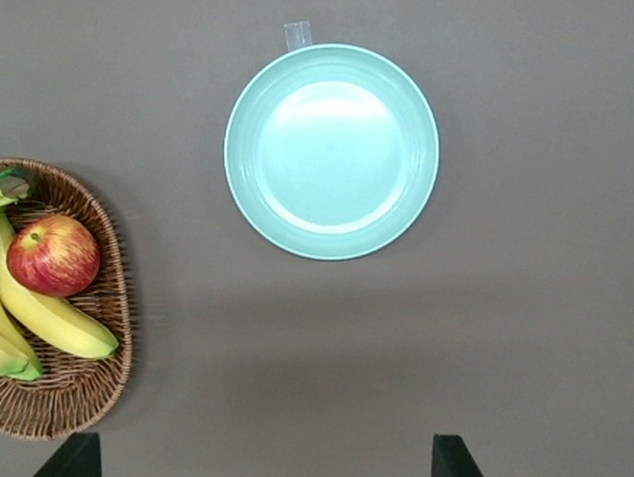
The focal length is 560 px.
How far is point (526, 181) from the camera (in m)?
0.537
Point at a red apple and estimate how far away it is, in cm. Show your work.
Pixel: (54, 255)
Edge pixels: (25, 286), (85, 226)
Apparent size = sqrt((85 - 25)^2 + (286 - 226)^2) = 85 px
Actual size: about 7.3 cm
Distance from the camera = focal length * actual size / apparent size = 560 * 7.3 / 85 = 48.1 cm
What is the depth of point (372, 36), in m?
0.528
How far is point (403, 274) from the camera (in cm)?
55.3
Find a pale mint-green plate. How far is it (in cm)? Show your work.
Pixel: (330, 134)
Edge pixels: (331, 45), (331, 258)
Apparent size = 258 - 45 = 213 px
Actual size: about 19.6 cm
Distance from the camera = focal length * actual size / apparent size = 560 * 19.6 / 213 = 51.5 cm
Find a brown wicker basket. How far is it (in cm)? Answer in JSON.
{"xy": [75, 390], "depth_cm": 57.1}
